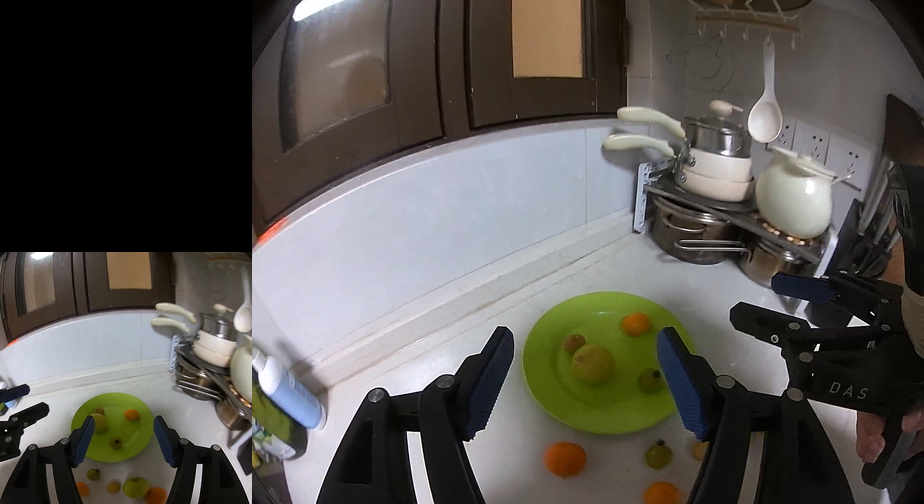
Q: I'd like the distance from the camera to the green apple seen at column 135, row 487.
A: The distance from the camera to the green apple seen at column 135, row 487 is 141 mm.
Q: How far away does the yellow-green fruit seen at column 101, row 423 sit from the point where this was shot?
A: From the viewpoint of this photo, the yellow-green fruit seen at column 101, row 423 is 267 mm away.
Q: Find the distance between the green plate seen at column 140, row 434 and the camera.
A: From where the picture was taken, the green plate seen at column 140, row 434 is about 266 mm away.
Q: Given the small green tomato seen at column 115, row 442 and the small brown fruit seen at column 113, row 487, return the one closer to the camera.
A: In the depth comparison of the small green tomato seen at column 115, row 442 and the small brown fruit seen at column 113, row 487, the closer one is the small brown fruit.
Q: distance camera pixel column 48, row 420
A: Looking through the camera, pixel column 48, row 420 is about 316 mm away.
